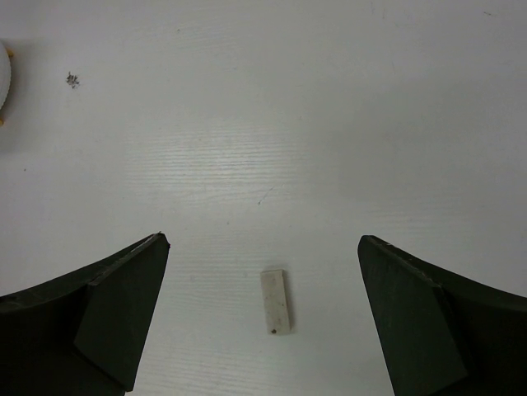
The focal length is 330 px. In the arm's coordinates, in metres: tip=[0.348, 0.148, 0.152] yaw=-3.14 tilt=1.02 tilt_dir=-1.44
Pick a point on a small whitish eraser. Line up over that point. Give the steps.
Small whitish eraser: pixel (273, 282)
Going straight down, the gripper lands at: (298, 243)
Offset right in the picture ≈ -0.022 m
Offset up in the picture ≈ -0.034 m
Picture right, in the arm's axes = (cos(yaw), sin(yaw)) = (cos(-3.14), sin(-3.14)) = (-1.000, -0.002)
Picture up, in the arm's axes = (-sin(yaw), cos(yaw)) = (0.002, -1.000)
Move = offset right × picture right + offset up × picture up = -0.022 × (-1.000, -0.002) + (-0.034) × (0.002, -1.000) = (0.022, 0.034) m
Target = tip + move = (0.348, 0.148) + (0.022, 0.034) = (0.370, 0.182) m
Distance to move = √(0.022² + 0.034²) = 0.040 m
Lined up to begin with (within 0.02 m)? 0.040 ≥ 0.02, so no
